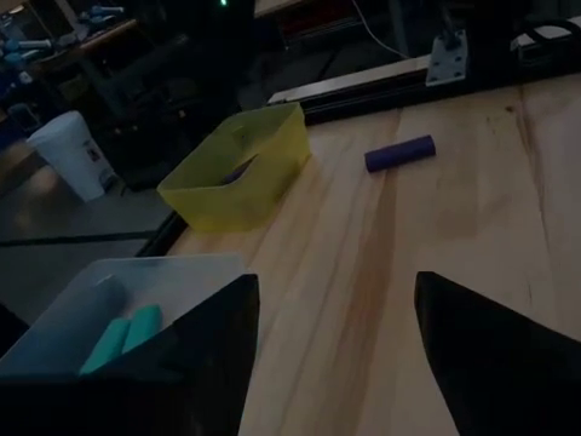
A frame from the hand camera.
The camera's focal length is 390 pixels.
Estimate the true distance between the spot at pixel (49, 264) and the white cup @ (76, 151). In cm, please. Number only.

95.7

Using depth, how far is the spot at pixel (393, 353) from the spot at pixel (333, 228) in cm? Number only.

15.7

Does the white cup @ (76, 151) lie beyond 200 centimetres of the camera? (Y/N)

Y

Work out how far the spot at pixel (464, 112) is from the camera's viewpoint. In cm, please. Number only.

47.4

